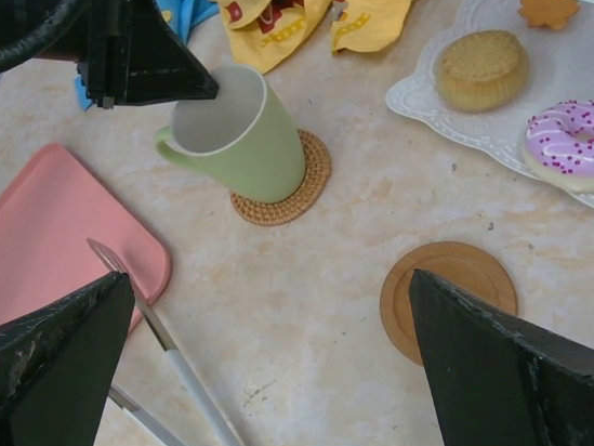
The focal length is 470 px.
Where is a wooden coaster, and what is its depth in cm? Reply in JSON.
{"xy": [456, 260], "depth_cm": 32.9}
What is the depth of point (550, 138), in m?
0.292
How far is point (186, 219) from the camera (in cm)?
46.0
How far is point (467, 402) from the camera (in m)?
0.105
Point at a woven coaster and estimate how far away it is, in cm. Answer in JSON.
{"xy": [261, 213], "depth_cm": 41.8}
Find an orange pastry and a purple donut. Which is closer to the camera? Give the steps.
Orange pastry: at (548, 10), depth ≈ 36.6 cm
Purple donut: at (586, 141), depth ≈ 28.3 cm
Comparison: 28.3 < 36.6
Closer to the camera: purple donut
